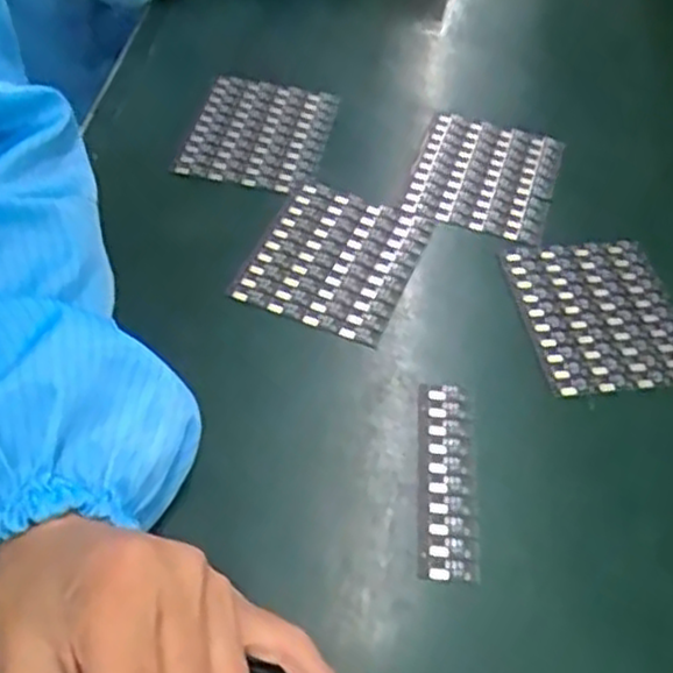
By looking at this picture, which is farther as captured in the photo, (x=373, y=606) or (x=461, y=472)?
(x=461, y=472)

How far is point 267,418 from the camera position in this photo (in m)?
0.408

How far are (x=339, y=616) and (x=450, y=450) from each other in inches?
3.65

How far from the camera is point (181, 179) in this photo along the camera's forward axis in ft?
1.660

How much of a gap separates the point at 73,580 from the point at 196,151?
1.048 ft

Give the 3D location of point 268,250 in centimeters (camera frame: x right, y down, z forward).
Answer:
(-3.8, -4.7, 47.0)

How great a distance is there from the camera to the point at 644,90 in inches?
34.05

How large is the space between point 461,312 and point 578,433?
8.8cm

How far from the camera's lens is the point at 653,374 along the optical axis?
43.3 centimetres

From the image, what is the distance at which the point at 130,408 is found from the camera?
1.118 ft

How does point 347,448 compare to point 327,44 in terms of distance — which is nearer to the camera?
point 347,448

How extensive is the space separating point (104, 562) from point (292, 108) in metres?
0.367

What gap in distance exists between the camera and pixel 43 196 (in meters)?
0.370

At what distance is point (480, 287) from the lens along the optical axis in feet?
1.526

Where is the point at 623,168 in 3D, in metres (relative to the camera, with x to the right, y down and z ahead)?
(0.322, -0.189, 0.964)

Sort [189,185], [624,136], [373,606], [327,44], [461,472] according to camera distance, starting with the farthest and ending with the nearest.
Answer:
[624,136], [327,44], [189,185], [461,472], [373,606]

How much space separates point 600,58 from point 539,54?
0.230 ft

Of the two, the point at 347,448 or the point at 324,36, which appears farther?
the point at 324,36

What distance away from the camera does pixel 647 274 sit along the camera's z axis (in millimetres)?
484

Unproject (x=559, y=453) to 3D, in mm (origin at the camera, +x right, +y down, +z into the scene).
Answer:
(106, 56, 404)

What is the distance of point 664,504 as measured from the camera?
0.388 meters

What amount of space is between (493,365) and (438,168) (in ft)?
0.507

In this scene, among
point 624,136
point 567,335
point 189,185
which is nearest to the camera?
point 567,335
